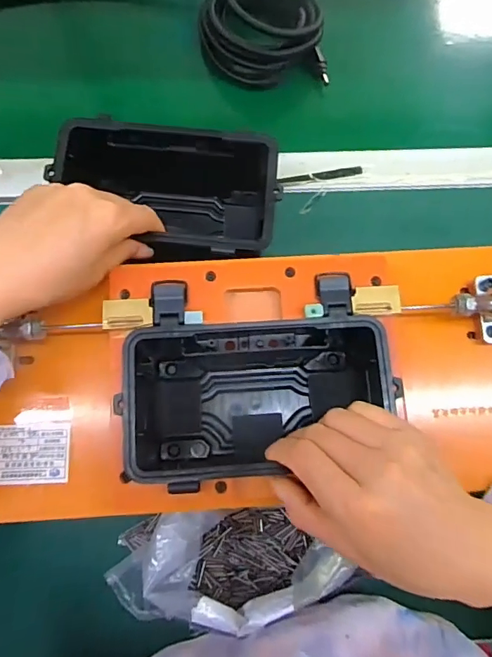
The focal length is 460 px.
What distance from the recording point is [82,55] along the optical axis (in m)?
0.853

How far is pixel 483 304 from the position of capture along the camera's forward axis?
12.45 inches

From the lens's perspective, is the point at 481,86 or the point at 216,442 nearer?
the point at 216,442

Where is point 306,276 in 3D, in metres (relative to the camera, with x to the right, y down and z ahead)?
(0.043, -0.036, 0.326)

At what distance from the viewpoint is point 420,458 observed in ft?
0.844

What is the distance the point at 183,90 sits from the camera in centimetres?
101.7

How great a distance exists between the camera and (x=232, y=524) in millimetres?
382

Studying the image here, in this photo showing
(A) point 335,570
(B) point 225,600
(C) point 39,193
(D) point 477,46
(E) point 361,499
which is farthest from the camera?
(D) point 477,46

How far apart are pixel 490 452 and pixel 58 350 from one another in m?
0.323

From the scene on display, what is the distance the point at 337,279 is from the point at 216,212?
0.164 metres

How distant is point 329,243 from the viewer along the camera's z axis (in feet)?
1.501

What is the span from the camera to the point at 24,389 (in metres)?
0.336

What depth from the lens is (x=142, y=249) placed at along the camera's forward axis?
362 millimetres

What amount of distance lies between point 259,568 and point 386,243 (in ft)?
1.045

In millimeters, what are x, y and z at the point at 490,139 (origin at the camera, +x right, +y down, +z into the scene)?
(483, -373, 915)

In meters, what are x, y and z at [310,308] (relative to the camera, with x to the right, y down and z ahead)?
(0.044, -0.014, 0.313)

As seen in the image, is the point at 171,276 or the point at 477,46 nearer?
the point at 171,276

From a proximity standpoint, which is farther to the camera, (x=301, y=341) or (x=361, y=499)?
(x=301, y=341)

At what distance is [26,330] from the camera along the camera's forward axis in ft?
1.005

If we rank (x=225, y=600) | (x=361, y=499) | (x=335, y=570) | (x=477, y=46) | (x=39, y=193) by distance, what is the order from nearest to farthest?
(x=361, y=499), (x=39, y=193), (x=335, y=570), (x=225, y=600), (x=477, y=46)

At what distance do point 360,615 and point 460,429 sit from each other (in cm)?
14.4

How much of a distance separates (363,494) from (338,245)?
0.909 ft

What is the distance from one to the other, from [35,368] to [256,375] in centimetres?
16.8
